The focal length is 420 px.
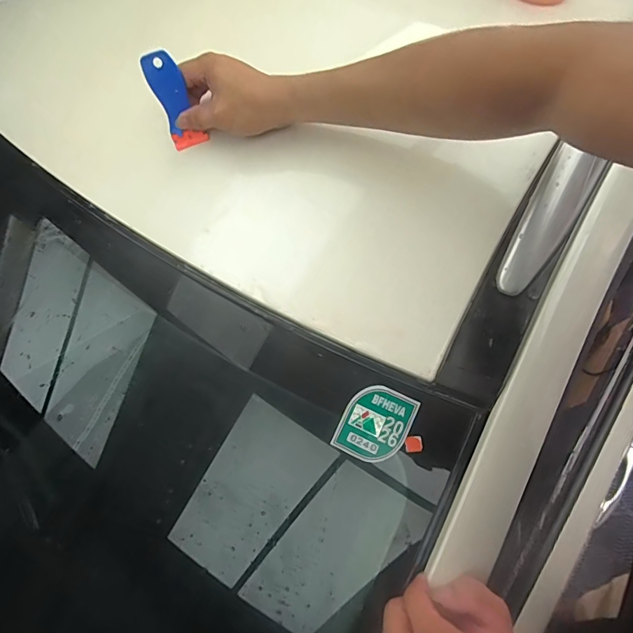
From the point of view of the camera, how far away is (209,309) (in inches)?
16.60

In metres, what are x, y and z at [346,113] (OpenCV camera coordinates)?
(0.030, -0.198, 0.409)

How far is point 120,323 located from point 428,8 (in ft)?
3.465

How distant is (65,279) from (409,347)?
0.385 metres

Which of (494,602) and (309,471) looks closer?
(494,602)

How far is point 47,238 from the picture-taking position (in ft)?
1.625

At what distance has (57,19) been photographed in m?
0.669

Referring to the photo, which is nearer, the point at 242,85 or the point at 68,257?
the point at 242,85

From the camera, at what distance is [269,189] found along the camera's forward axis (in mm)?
442

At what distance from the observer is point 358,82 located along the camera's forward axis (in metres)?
0.385

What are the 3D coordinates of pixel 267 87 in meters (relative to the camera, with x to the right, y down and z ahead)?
(-0.048, -0.228, 0.417)

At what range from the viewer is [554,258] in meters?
0.382

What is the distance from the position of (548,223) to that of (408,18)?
0.956 m

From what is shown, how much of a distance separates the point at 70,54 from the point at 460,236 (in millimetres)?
650

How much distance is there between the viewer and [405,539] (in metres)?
0.861

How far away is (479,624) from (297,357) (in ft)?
0.833

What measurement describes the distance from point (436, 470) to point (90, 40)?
2.819 ft

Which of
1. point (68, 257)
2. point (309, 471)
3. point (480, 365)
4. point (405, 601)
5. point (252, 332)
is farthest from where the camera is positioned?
point (309, 471)

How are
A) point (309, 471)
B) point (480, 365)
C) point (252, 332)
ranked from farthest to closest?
1. point (309, 471)
2. point (252, 332)
3. point (480, 365)

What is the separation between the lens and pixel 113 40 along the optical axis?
64.9cm

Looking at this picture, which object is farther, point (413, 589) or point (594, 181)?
point (594, 181)

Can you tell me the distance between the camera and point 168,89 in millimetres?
446

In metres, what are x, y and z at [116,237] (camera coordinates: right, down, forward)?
(-0.222, -0.088, 0.466)
